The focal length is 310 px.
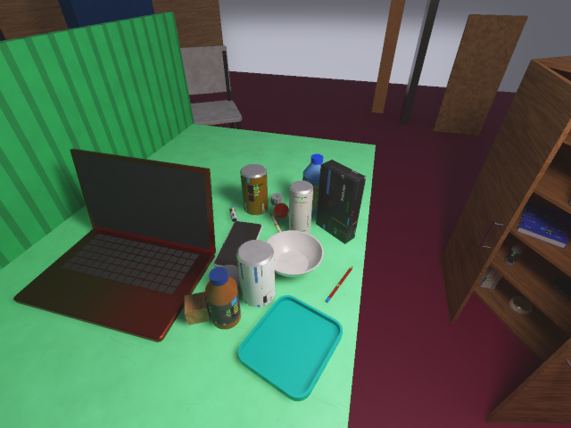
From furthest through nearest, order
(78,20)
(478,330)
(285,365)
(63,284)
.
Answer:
(78,20) > (478,330) > (63,284) > (285,365)

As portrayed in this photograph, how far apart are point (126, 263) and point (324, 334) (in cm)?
44.1

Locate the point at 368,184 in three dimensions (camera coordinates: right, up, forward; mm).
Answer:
(254, 91, 940)

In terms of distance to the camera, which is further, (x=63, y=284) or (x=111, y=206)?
(x=111, y=206)

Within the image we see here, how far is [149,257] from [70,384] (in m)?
0.265

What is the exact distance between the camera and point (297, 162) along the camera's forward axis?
1044mm

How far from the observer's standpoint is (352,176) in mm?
639

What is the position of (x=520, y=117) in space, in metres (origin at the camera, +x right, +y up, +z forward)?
(0.838, 0.345, 1.101)

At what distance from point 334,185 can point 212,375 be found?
43.2 cm

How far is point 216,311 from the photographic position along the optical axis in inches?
20.64

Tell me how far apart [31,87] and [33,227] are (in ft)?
1.023

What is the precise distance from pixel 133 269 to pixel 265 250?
0.310 m

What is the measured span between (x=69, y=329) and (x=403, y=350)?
123.9 cm

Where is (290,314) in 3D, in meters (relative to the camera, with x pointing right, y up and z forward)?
(0.009, -0.188, 0.578)

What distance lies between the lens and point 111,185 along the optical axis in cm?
67.6

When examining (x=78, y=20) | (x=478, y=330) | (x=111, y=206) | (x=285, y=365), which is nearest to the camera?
(x=285, y=365)

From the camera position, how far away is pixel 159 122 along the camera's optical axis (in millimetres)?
1094

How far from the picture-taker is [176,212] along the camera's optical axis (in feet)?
2.180

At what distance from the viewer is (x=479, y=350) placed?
1.324 meters

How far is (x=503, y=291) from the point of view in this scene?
155.6 centimetres

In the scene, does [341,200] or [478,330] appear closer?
[341,200]

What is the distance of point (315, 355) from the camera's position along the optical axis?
1.695 ft

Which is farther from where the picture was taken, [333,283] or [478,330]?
[478,330]
